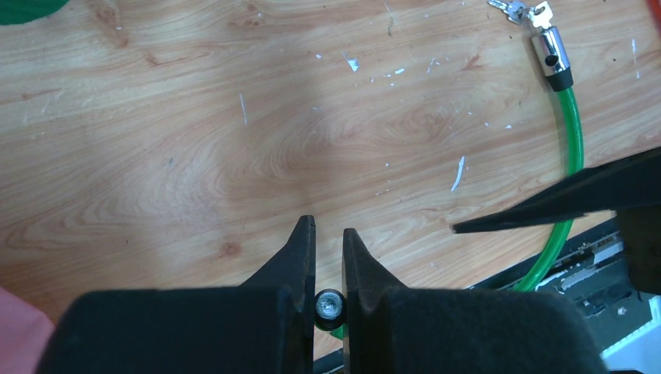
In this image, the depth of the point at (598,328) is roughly 38.3 cm.
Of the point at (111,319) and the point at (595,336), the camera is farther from the point at (595,336).
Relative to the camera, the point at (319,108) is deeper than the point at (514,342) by 23.1 cm.
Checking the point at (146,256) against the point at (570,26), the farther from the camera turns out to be the point at (570,26).
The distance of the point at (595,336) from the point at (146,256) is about 47.2 cm.
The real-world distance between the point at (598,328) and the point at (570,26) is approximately 33.4 cm.
